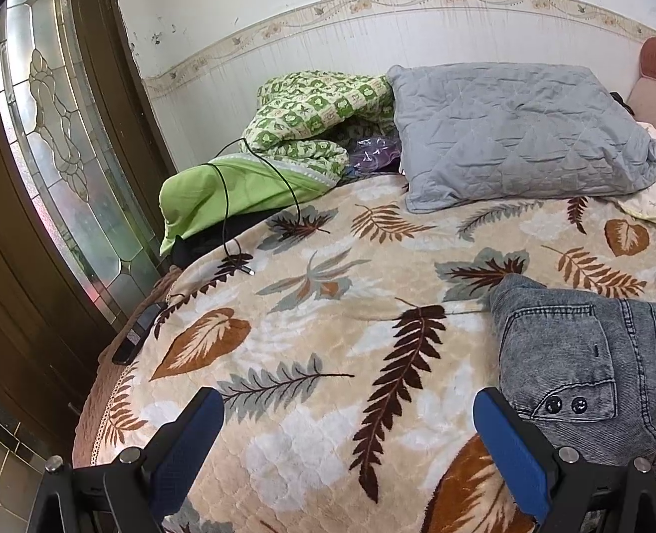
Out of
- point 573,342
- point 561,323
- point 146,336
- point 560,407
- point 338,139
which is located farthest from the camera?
point 338,139

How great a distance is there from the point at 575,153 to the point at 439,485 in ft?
2.011

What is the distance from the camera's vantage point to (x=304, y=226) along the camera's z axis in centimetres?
62.0

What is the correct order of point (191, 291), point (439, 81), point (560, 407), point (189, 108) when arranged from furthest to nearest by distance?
point (189, 108) > point (439, 81) > point (191, 291) > point (560, 407)

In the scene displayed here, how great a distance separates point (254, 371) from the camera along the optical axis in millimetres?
334

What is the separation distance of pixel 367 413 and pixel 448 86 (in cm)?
67.0

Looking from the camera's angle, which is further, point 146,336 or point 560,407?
point 146,336

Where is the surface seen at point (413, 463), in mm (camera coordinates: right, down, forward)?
(70, 163, 209)

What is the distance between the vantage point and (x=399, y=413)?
0.250 m

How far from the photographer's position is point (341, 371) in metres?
0.305

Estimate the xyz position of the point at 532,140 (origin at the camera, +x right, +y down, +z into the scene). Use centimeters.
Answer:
(38.4, -25.8, 46.1)

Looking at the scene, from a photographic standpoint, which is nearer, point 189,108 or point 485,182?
point 485,182

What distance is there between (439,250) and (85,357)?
922 mm

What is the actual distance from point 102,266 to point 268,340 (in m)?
0.740

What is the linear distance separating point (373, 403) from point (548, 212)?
1.595 ft

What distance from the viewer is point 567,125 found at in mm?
437

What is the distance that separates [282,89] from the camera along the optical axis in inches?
30.95

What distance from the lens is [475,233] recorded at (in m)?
0.469

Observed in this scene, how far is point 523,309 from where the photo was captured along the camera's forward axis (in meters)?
0.247

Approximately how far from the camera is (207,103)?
984 millimetres

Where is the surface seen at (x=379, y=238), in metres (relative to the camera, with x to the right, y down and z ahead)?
(0.087, -0.048, 0.512)

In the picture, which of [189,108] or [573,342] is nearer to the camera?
[573,342]

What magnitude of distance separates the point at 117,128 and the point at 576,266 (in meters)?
1.277
